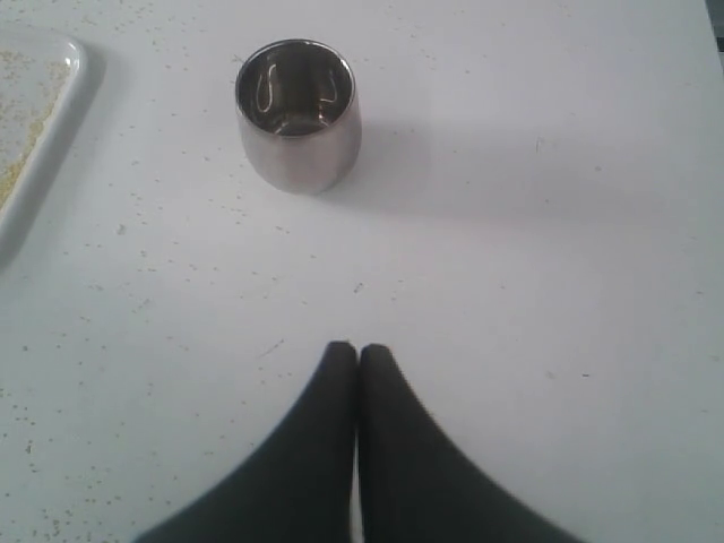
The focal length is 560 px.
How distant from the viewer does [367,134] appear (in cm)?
39.0

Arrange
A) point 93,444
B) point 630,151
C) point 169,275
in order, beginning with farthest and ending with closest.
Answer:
point 630,151 > point 169,275 > point 93,444

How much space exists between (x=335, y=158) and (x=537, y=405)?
183mm

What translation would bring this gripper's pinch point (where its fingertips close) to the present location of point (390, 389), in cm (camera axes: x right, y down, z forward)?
(0.6, -0.8, -2.4)

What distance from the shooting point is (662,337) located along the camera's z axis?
32.9 cm

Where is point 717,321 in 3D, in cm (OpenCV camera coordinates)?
(21.0, 4.3, 33.2)

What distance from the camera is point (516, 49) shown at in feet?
1.370

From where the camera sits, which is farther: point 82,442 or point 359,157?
point 359,157

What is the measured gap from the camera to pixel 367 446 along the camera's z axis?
0.091 m

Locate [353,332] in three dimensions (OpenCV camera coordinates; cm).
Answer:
(-0.5, 4.9, 33.3)

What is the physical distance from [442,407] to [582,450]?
77mm

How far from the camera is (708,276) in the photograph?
1.127 feet

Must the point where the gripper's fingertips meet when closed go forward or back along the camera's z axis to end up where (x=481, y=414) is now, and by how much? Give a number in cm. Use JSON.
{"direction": "forward", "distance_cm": 19.3}

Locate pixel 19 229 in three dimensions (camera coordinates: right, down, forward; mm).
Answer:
(-220, -13, 363)

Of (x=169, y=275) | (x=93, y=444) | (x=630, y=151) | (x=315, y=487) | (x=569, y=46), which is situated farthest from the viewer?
(x=569, y=46)

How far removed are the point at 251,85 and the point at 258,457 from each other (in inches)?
11.05

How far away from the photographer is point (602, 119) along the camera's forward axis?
391mm

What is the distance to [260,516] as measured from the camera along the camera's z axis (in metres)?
0.060

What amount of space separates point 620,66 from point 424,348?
0.844ft

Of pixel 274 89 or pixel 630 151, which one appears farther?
pixel 630 151

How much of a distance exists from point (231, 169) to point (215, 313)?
0.102m

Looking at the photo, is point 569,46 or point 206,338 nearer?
point 206,338

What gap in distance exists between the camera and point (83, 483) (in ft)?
0.993

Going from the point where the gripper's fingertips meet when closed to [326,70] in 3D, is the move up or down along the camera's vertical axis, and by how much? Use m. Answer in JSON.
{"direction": "up", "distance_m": 0.138}

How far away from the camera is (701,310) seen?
335mm

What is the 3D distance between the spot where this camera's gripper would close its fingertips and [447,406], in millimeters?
209

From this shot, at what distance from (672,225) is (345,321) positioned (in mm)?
216
